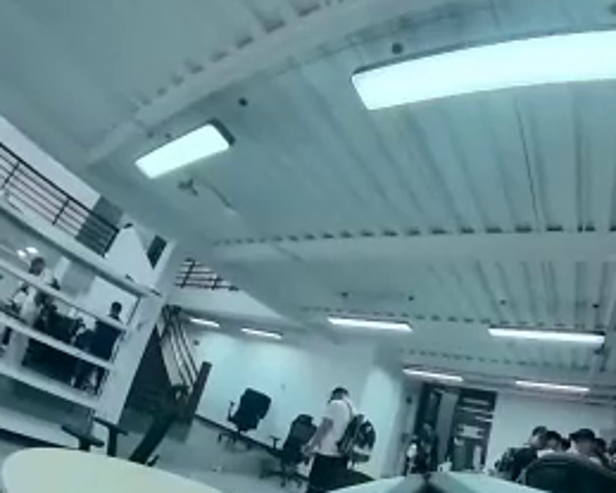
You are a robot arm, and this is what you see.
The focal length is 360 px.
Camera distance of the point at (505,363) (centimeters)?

436.9

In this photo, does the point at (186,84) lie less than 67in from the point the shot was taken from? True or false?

False

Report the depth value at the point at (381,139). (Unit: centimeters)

228.3

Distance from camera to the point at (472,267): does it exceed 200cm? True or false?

True

